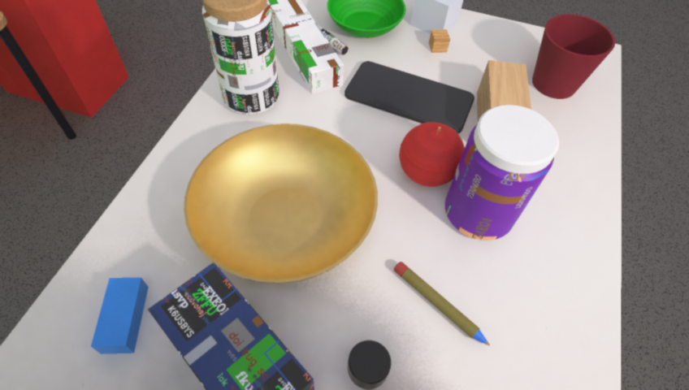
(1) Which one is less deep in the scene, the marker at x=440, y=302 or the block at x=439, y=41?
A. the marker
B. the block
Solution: A
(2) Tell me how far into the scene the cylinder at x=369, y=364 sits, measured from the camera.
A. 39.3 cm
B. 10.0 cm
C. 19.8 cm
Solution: A
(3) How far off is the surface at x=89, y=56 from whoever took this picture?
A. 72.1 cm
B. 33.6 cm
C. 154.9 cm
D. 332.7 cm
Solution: C
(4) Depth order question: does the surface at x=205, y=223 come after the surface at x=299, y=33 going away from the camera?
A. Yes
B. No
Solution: B
